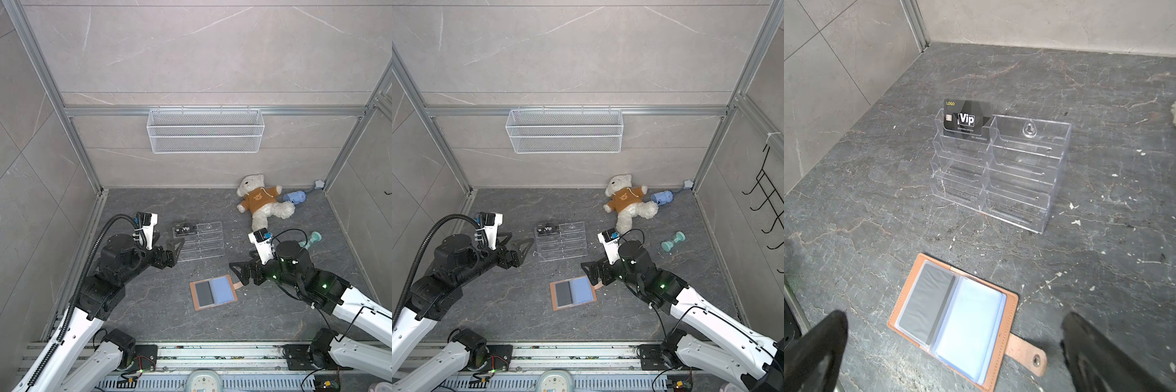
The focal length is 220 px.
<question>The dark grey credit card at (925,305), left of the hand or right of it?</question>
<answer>Left, no doubt.</answer>
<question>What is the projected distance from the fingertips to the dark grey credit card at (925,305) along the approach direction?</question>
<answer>Looks like 147 millimetres.</answer>
